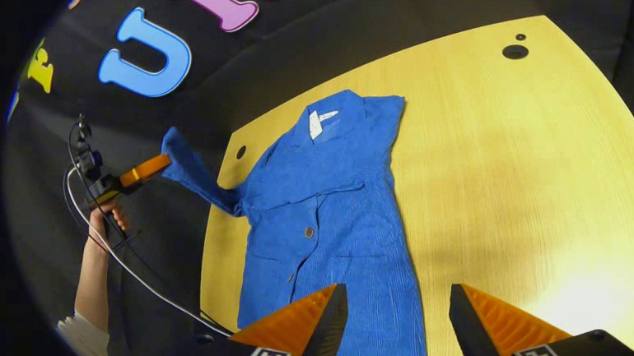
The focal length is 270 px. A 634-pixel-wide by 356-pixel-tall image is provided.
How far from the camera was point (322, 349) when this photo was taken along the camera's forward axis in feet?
0.271

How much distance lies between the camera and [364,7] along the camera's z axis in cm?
43.7

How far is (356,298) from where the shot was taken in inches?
14.31

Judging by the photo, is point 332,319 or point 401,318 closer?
point 332,319

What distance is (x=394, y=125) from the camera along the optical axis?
0.458 meters

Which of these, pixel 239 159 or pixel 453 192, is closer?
pixel 453 192

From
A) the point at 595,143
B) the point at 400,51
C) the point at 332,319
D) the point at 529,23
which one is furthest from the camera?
the point at 400,51

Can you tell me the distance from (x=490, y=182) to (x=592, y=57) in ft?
1.249

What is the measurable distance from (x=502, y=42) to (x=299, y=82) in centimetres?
54.2

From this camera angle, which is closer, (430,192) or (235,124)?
(430,192)

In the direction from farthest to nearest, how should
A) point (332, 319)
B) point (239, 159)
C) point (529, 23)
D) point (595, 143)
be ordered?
point (239, 159) → point (529, 23) → point (595, 143) → point (332, 319)

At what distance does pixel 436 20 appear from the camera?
447 millimetres

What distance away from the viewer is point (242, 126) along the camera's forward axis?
37.31 inches

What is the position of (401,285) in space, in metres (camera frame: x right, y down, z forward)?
(0.109, 0.171, 0.322)

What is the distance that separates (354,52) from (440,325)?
26.19 inches

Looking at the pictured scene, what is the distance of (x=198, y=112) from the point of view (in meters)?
0.814

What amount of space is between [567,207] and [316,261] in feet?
1.313

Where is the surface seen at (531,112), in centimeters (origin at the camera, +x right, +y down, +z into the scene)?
(32.3, -12.4, 29.6)

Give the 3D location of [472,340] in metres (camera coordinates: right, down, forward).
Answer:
(0.057, 0.077, 0.074)

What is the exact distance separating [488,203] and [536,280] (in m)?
0.139

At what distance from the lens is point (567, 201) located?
216 millimetres

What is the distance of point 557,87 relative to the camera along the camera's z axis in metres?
0.271

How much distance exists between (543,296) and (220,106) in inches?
37.26
